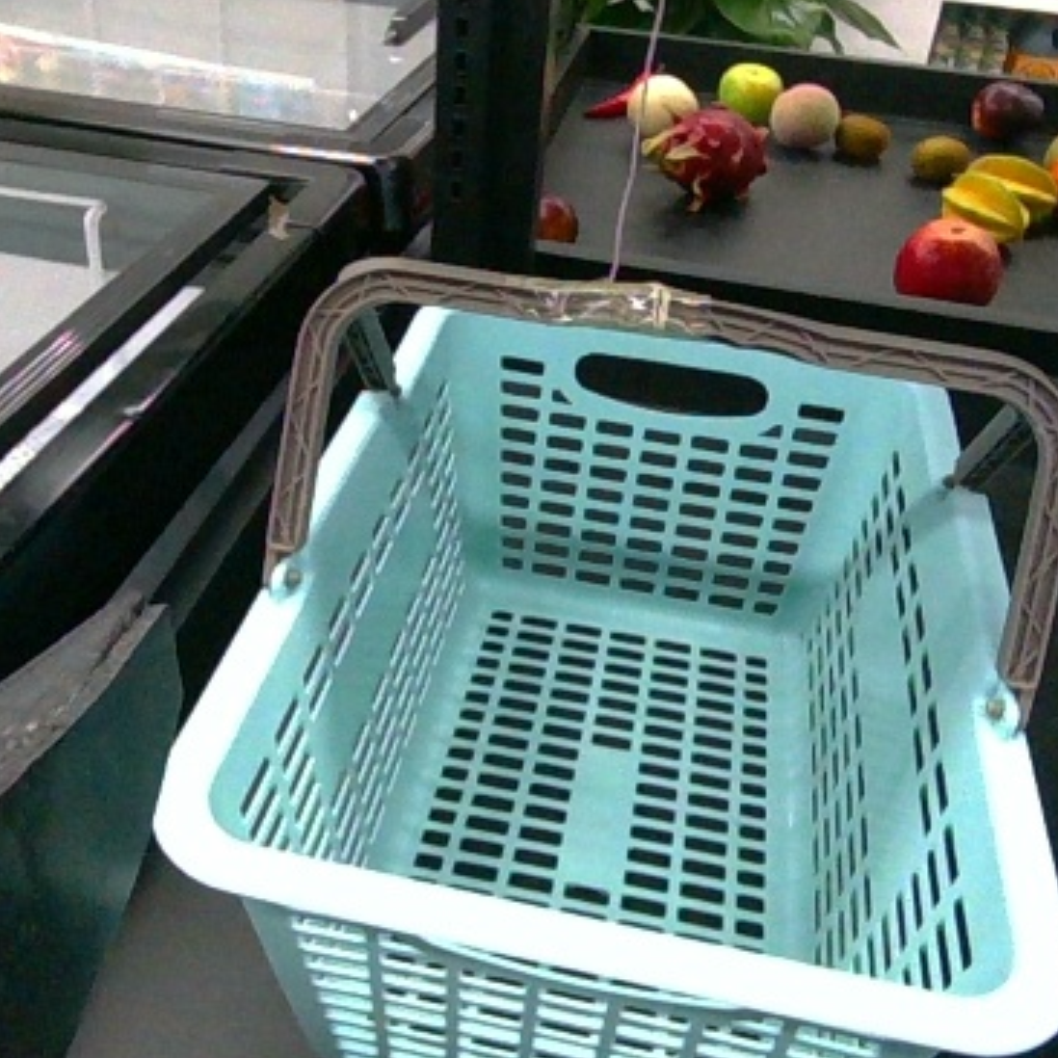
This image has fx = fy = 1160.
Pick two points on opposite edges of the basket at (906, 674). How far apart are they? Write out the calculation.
Actual size ≈ 28.9 cm
Edge pixels: (227, 657), (1029, 742)
Apparent size = √((1029 - 227)² + (742 - 657)²) = 806 px
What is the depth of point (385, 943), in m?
0.355
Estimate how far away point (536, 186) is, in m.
0.956
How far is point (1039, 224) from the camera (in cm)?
130.7
